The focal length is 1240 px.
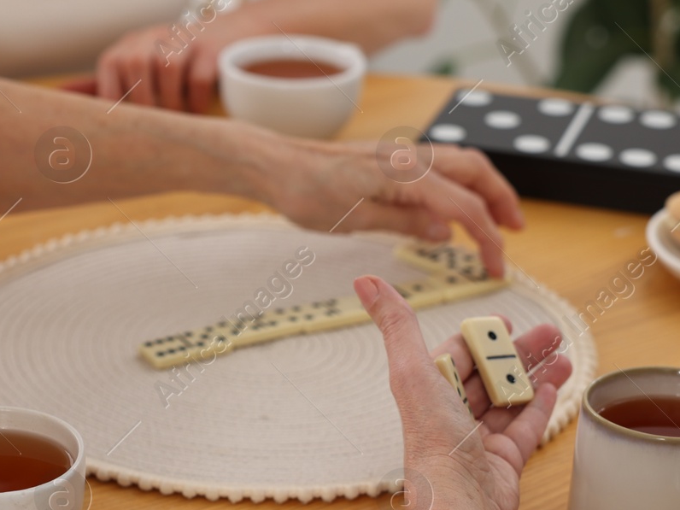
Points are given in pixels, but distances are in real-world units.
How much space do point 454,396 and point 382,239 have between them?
0.46 metres

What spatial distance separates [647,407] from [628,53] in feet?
6.88

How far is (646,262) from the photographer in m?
1.21

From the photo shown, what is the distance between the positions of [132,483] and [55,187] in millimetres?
433

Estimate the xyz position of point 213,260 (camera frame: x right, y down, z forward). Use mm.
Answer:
(-120, 6, 1176)

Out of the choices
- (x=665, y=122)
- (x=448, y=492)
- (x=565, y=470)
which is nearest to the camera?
(x=448, y=492)

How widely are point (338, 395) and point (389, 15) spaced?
0.92 meters

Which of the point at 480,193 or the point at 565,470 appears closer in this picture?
the point at 565,470

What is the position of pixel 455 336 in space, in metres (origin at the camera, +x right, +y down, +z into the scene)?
(0.08, 0.06, 0.88)

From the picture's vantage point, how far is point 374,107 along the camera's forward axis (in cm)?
157

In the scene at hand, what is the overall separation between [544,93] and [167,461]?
0.89 metres

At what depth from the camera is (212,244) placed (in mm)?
1208

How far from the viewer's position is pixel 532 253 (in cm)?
123

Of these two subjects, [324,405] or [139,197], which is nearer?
[324,405]

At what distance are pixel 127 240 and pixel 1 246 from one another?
0.12 metres

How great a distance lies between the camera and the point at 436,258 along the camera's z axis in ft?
3.92

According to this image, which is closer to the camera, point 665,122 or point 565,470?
point 565,470

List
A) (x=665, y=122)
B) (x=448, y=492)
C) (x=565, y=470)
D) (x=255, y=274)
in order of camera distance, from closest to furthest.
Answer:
(x=448, y=492) → (x=565, y=470) → (x=255, y=274) → (x=665, y=122)

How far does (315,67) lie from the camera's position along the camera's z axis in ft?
4.85

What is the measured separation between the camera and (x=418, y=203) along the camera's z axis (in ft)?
3.91

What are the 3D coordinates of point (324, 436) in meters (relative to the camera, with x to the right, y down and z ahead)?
(-0.01, 0.13, 0.89)

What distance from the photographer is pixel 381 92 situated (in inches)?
64.2

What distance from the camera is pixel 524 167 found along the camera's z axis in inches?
52.0
